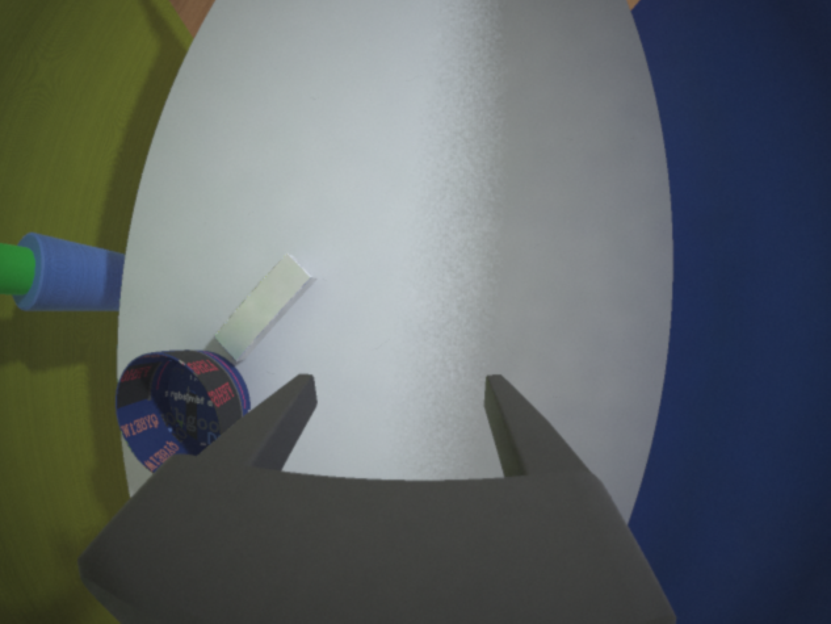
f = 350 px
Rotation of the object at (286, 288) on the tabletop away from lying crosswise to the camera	46°
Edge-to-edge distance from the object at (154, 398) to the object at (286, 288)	1.0 cm
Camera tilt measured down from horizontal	85°
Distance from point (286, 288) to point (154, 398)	15.7 cm
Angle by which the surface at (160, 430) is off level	84°
